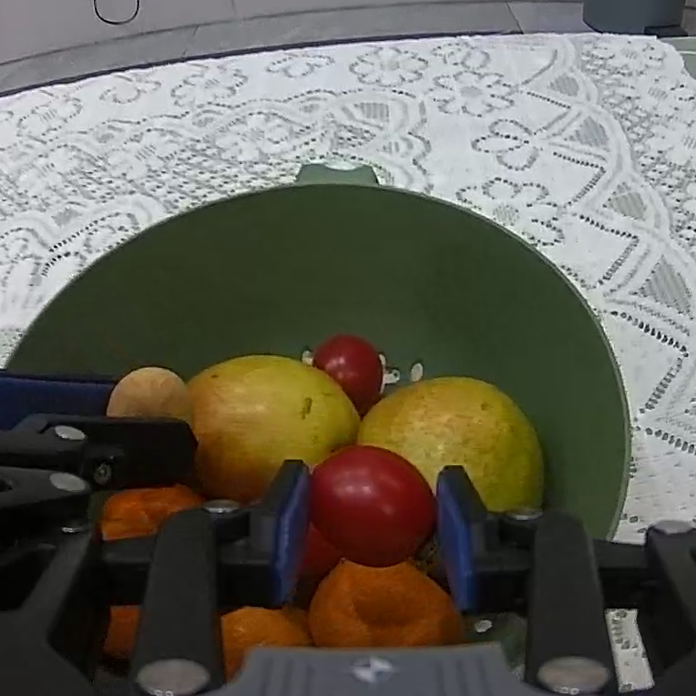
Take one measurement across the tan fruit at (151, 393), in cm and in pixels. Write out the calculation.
Physical size ≈ 2.3 cm
Opposite edges: (112, 391), (190, 396)
Size in the image = √((190 - 112)² + (396 - 391)²) = 78 px
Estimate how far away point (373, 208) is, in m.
0.256
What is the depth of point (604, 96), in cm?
44.9
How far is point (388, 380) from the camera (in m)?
0.289
